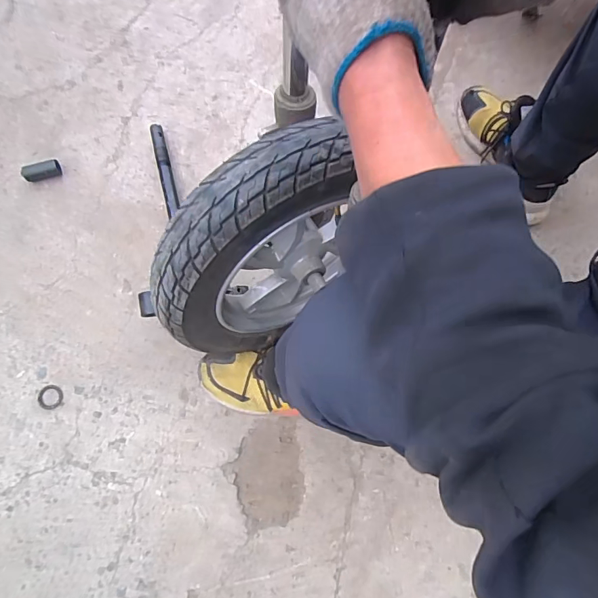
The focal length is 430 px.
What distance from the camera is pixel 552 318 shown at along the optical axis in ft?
0.655

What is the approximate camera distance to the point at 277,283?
60.0 centimetres

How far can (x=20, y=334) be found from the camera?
0.743 m

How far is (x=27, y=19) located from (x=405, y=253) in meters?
1.136

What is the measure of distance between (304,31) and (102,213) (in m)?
0.671

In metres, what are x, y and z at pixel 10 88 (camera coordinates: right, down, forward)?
(-0.595, -0.434, 0.879)

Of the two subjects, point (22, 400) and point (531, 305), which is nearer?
point (531, 305)

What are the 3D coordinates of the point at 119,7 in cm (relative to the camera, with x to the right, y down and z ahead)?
(-38.9, -63.4, 92.5)

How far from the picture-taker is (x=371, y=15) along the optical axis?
0.209 meters

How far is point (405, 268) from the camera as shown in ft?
0.672

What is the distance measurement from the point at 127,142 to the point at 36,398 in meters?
0.499

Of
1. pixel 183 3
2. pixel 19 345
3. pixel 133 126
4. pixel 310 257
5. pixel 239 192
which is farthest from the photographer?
pixel 183 3

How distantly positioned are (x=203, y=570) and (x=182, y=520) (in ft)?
0.263

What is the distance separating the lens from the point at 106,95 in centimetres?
86.4

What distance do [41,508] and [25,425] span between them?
13.5 centimetres

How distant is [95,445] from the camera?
0.697 m

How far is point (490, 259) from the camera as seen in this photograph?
0.203 m

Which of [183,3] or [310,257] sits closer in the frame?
[310,257]

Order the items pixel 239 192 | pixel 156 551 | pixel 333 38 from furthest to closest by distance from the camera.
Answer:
pixel 156 551
pixel 239 192
pixel 333 38

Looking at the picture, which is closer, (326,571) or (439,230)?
(439,230)

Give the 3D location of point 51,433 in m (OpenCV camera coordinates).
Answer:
(-0.407, 0.222, 0.702)

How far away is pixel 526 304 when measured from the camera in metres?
0.200

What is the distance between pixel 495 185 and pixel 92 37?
1.011 metres
